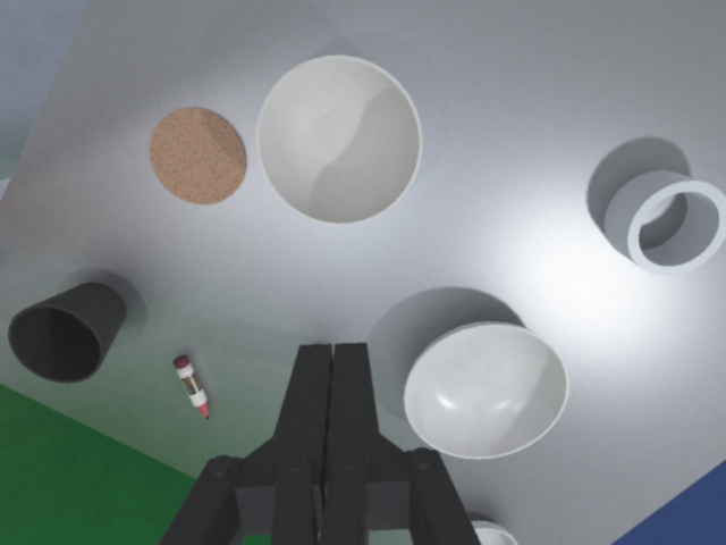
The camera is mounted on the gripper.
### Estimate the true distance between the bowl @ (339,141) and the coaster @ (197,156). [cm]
Approx. 14.2 centimetres

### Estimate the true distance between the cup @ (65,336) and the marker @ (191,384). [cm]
Approx. 14.5 centimetres

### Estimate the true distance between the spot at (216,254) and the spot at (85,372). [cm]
Approx. 17.8 centimetres

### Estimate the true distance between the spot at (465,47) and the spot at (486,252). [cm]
Approx. 20.6 centimetres

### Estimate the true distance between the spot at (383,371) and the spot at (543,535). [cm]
Approx. 37.7 centimetres

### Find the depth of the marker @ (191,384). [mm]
Approx. 559 millimetres

